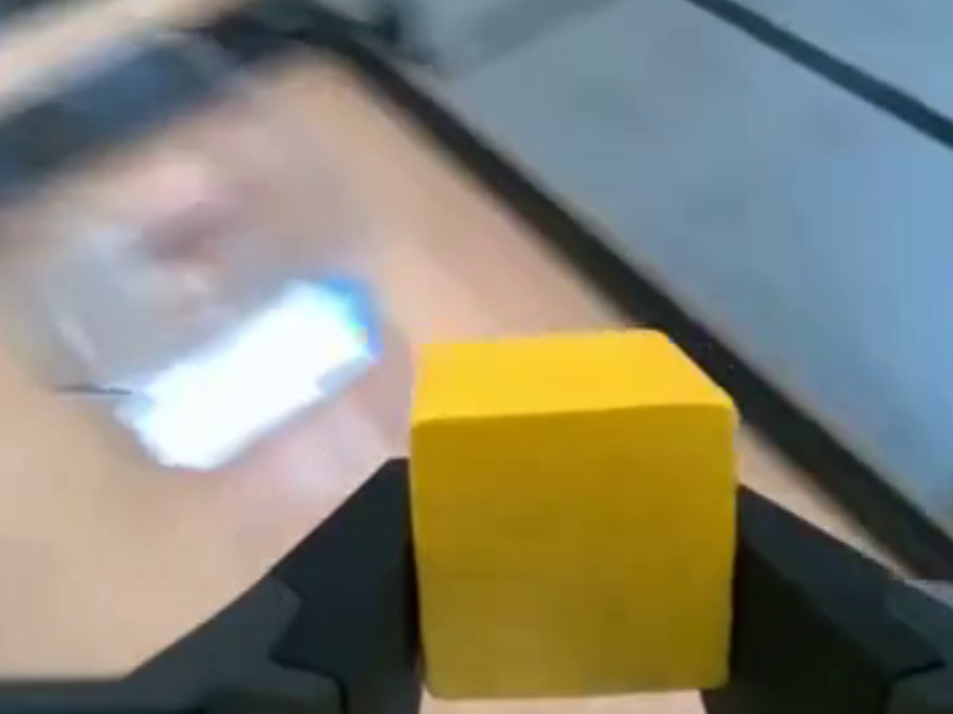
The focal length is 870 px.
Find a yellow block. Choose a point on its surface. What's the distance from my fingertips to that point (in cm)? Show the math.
Where the fingertips would meet: at (534, 515), depth ≈ 10.9 cm
Yellow block: at (570, 425), depth ≈ 7.8 cm
Ahead = object depth - fingertip depth = 7.8 - 10.9 = -3.1 cm
Right of the fingertips ≈ 0.0 cm
Down from the fingertips ≈ -1.3 cm
Distance = √(ahead² + right² + down²) = √((-3.1)² + 0.0² + (-1.3)²) = 3.4 cm
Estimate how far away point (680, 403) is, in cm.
7.8
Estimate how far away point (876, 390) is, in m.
1.34
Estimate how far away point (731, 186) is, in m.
1.63
